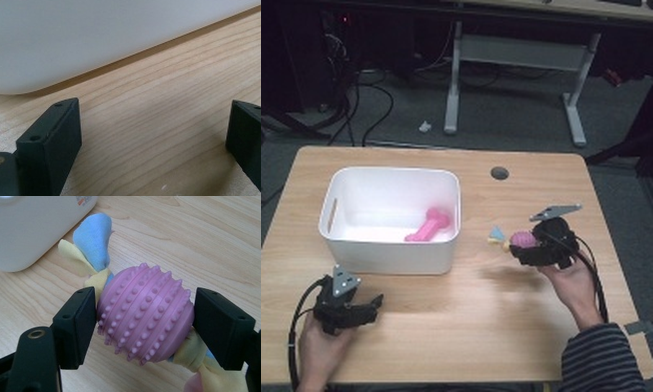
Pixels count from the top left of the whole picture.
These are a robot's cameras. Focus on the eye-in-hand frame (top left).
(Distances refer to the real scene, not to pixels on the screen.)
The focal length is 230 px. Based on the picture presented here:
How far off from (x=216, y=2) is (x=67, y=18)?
0.077 meters

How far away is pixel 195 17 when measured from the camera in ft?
0.390

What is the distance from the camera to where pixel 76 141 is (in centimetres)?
9.0

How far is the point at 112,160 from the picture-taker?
0.104 metres

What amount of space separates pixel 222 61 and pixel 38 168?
11.3 centimetres

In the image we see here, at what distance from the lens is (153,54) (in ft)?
0.440

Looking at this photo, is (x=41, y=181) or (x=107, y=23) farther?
(x=107, y=23)

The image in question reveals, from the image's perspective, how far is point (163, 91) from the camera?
0.399 feet

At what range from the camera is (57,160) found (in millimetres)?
69

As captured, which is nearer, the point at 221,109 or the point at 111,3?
the point at 111,3

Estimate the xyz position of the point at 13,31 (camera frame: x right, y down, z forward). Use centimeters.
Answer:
(-4.2, -2.4, 8.2)

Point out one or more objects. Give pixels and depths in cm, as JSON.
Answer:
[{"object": "bin wall", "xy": [93, 23], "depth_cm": 9.4}]

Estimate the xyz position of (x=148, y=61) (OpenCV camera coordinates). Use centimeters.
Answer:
(1.0, -2.1, 13.1)

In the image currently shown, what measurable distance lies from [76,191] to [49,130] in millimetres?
42

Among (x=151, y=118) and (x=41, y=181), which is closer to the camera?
(x=41, y=181)

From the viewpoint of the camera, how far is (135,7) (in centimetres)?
9.7

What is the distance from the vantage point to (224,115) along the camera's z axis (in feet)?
0.376

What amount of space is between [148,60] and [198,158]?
0.200 feet
